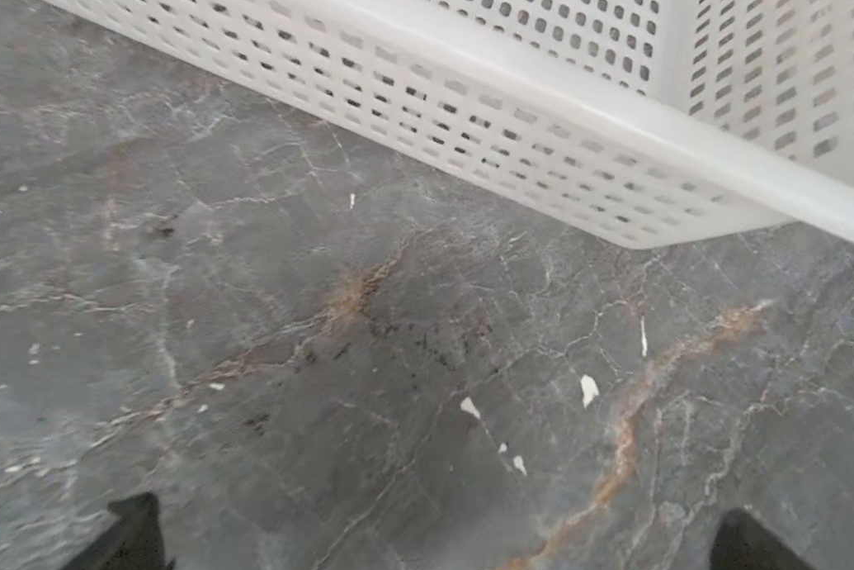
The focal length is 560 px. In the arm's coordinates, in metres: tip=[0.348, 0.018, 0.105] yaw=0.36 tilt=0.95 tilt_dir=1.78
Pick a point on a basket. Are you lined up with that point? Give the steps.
Basket: pixel (370, 64)
Going straight down, the gripper lands at: (382, 526)
Gap right in the image ≈ -0.016 m
Gap up in the image ≈ 0.109 m
Image right, in the arm's axes = (cos(yaw), sin(yaw)) = (cos(0.36), sin(0.36)) = (0.936, 0.352)
Image up, in the arm's axes = (-sin(yaw), cos(yaw)) = (-0.352, 0.936)
Move = gap right · image right + gap up · image up = -0.016 · (0.936, 0.352) + 0.109 · (-0.352, 0.936) = (-0.053, 0.096) m
Target = tip + move = (0.348, 0.018) + (-0.053, 0.096) = (0.295, 0.114) m
Distance to move = √((-0.053)² + 0.096²) = 0.110 m
Lined up (within 0.02 m)? 0.110 ≥ 0.02, so no
